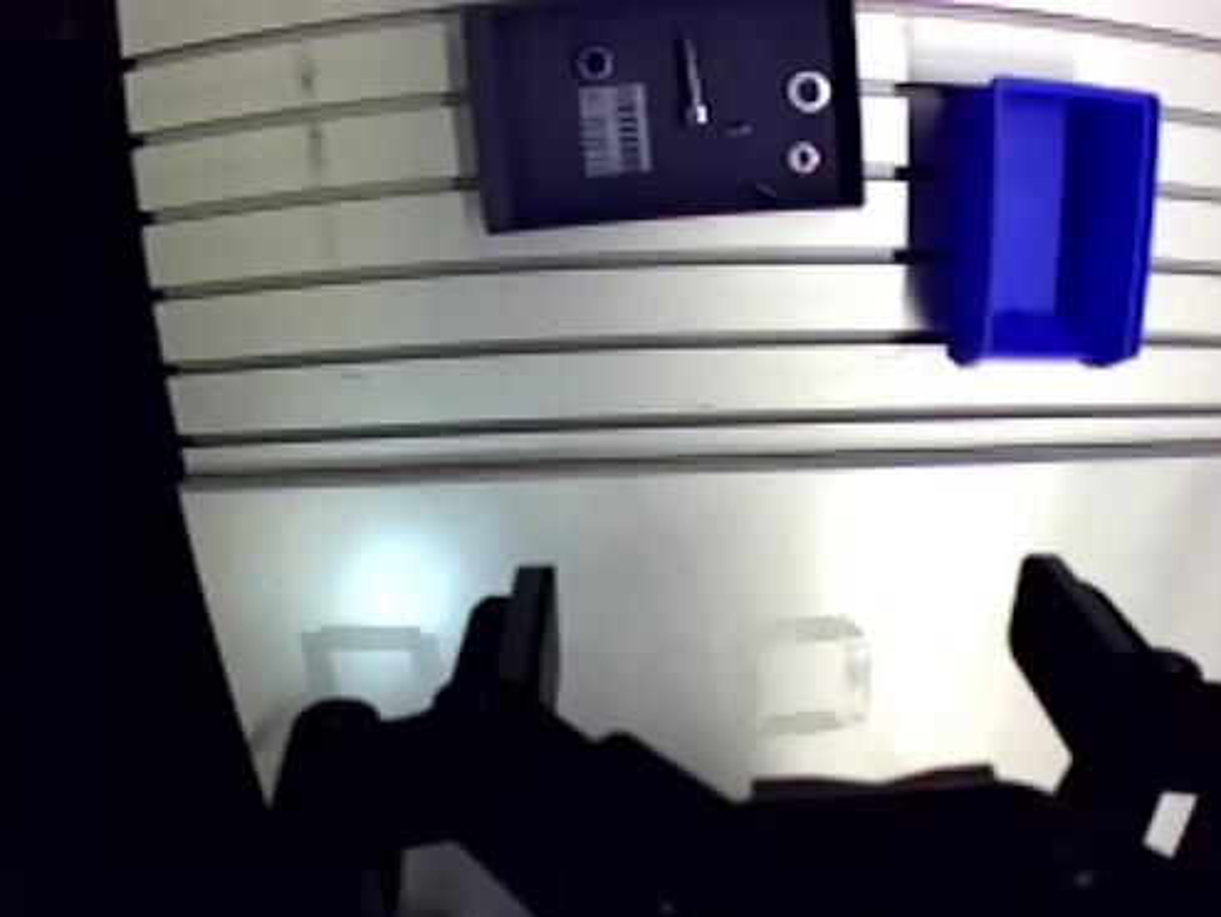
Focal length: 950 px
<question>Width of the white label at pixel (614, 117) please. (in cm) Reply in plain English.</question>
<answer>Around 3.8 cm, I'd say.</answer>
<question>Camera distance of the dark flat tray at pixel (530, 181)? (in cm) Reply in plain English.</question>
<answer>Roughly 51.4 cm from the viewpoint.</answer>
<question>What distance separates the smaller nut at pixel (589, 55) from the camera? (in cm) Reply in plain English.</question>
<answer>Estimated at 48.0 cm.</answer>
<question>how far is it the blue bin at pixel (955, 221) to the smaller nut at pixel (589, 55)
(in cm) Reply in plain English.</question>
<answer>~22.8 cm</answer>
